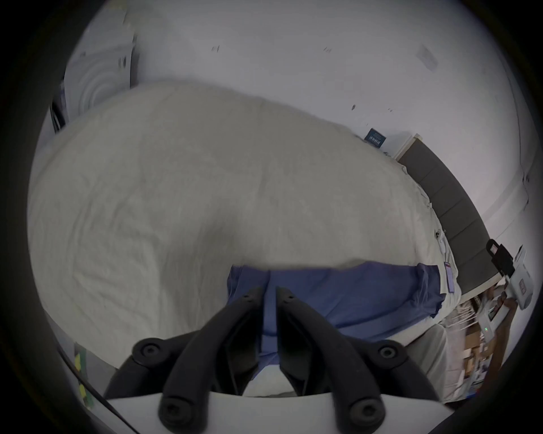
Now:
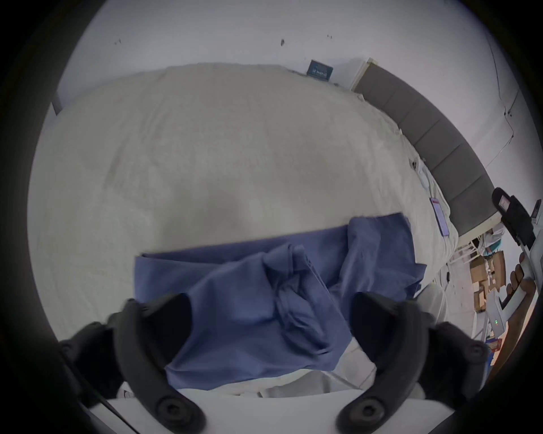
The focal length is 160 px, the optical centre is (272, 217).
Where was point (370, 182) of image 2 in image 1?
[410, 245]
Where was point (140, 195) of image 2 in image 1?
[296, 219]
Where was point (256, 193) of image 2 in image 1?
[362, 241]
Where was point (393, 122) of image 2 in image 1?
[426, 196]
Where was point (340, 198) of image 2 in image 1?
[397, 253]
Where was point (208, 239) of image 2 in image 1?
[343, 264]
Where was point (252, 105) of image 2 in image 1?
[347, 170]
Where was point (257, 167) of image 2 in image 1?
[360, 223]
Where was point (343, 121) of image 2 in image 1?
[396, 195]
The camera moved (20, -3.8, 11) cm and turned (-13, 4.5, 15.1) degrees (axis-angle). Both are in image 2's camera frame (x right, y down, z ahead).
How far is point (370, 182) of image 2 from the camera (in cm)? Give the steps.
Match in image 1: (410, 245)
Lens distortion: too large to triangulate
Depth ≈ 33.0 cm
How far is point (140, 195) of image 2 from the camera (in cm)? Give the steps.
Match in image 1: (296, 219)
Lens distortion: too large to triangulate
Depth ≈ 17.7 cm
